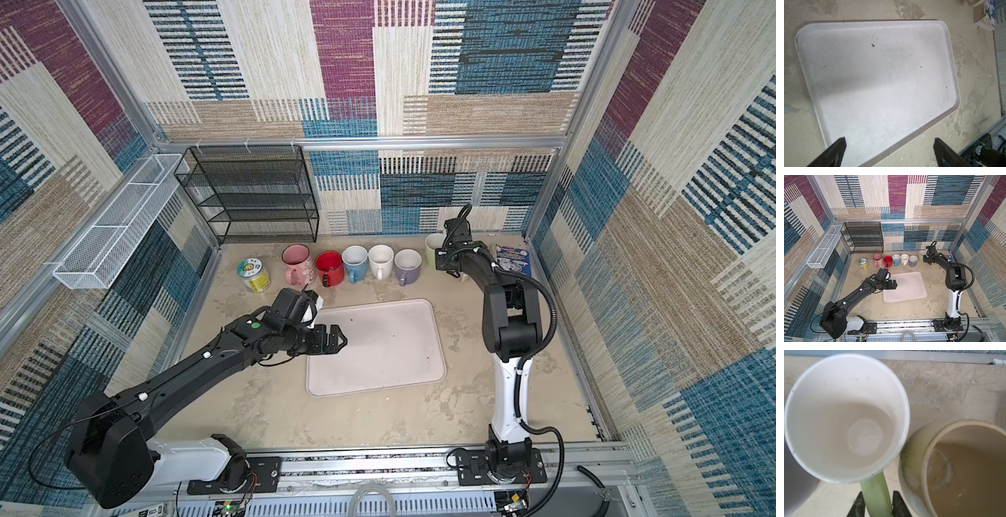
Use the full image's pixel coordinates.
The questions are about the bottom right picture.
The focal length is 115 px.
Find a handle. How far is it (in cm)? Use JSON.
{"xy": [877, 510], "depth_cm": 8.2}
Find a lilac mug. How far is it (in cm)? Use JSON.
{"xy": [784, 475], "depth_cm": 10.2}
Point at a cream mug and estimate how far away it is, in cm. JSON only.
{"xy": [979, 475], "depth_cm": 13.0}
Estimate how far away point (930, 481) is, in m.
0.162
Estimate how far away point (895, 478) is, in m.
0.167
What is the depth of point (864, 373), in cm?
9.1
